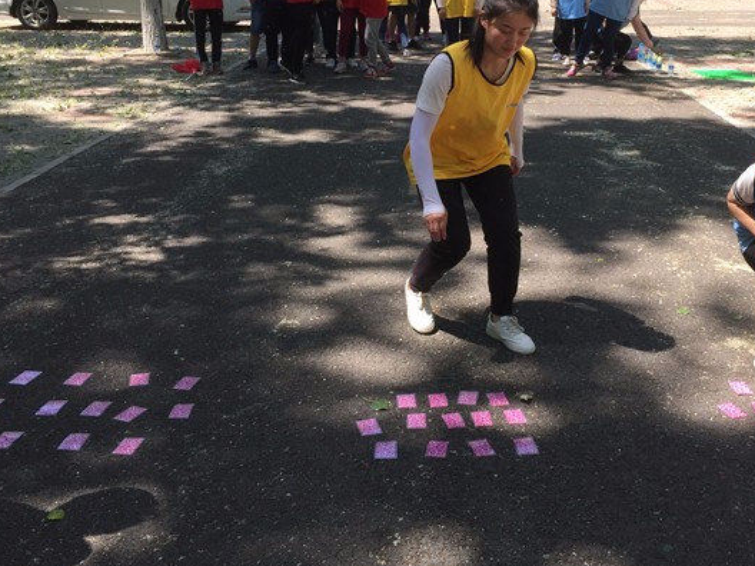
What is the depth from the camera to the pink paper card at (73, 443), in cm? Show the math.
Opposite edges: (57, 448), (89, 434)
Physical size across the line of sight ≈ 13.5 cm
Size in the image = √((89 - 57)² + (448 - 434)²) = 35 px
Focal length ≈ 870 px
Depth = focal length × physical size / size in the image = 870 × 13.5 / 35 = 335.6 cm
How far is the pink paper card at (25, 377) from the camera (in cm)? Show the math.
Opposite edges: (9, 384), (41, 371)
Physical size across the line of sight ≈ 15.0 cm
Size in the image = √((41 - 9)² + (384 - 371)²) = 35 px
Depth = focal length × physical size / size in the image = 870 × 15.0 / 35 = 372.9 cm
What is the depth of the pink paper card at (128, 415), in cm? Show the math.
Opposite edges: (113, 419), (146, 409)
Physical size across the line of sight ≈ 13.8 cm
Size in the image = √((146 - 113)² + (419 - 409)²) = 34 px
Depth = focal length × physical size / size in the image = 870 × 13.8 / 34 = 353.1 cm
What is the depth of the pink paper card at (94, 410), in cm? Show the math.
Opposite edges: (81, 416), (111, 403)
Physical size across the line of sight ≈ 13.5 cm
Size in the image = √((111 - 81)² + (416 - 403)²) = 33 px
Depth = focal length × physical size / size in the image = 870 × 13.5 / 33 = 355.9 cm
